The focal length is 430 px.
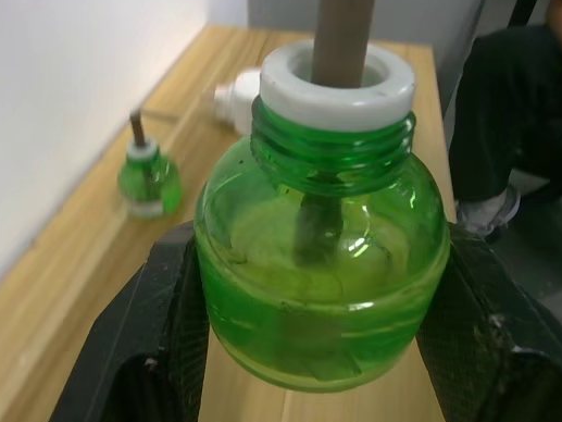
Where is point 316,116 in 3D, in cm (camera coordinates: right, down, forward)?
(0.5, -1.3, 5.7)

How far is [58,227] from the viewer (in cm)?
29.5

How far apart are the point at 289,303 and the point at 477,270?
31 mm

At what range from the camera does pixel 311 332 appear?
69 millimetres

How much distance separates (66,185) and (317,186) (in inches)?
11.89

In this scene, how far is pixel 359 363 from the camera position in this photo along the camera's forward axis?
0.247 ft

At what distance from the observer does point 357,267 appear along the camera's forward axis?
0.066 metres

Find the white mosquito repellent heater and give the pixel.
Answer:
[238,97]

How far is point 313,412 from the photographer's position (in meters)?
0.224

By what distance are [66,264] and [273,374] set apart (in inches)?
9.41

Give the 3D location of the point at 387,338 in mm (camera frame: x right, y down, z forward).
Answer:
(18, 21, 72)

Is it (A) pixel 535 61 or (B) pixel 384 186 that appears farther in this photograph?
(A) pixel 535 61

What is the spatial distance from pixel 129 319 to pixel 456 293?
0.052 meters

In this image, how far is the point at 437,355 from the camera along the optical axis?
7.8 cm

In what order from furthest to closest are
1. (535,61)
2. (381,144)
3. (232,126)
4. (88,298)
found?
(535,61) → (232,126) → (88,298) → (381,144)

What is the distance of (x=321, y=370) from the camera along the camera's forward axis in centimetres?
7.6

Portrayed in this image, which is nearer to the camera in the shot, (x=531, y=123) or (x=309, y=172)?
(x=309, y=172)

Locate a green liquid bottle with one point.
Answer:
(320, 260)

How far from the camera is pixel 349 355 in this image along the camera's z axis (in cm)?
7.3
